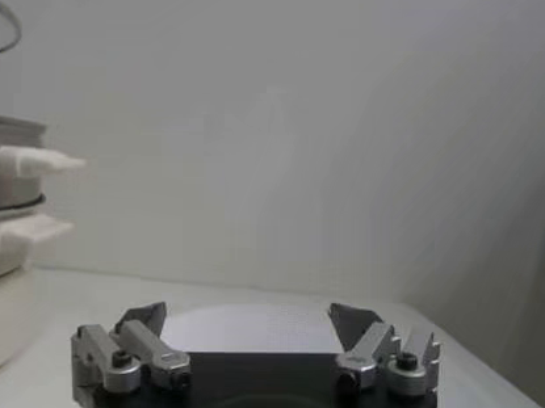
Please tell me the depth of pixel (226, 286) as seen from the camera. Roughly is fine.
703 millimeters
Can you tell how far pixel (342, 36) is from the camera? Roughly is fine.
677 millimeters
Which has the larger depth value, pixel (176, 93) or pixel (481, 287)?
pixel (481, 287)
